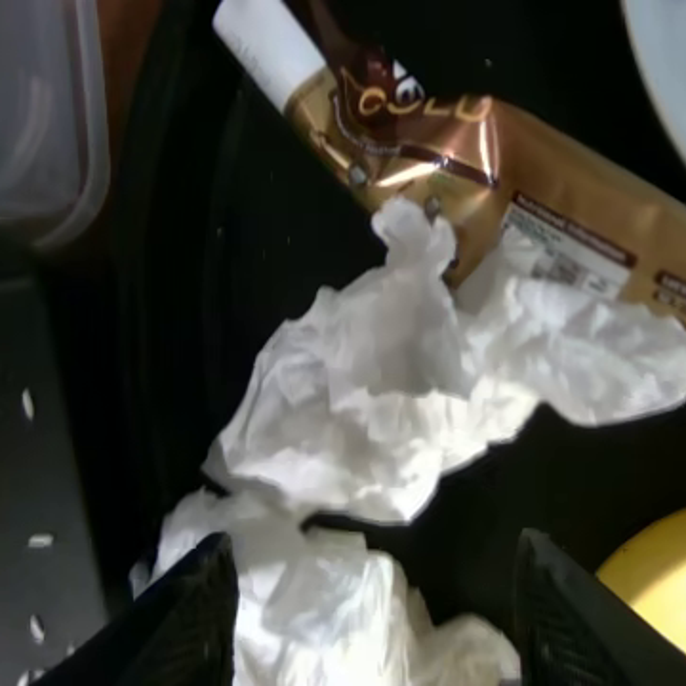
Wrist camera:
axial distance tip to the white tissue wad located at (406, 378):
3.0 centimetres
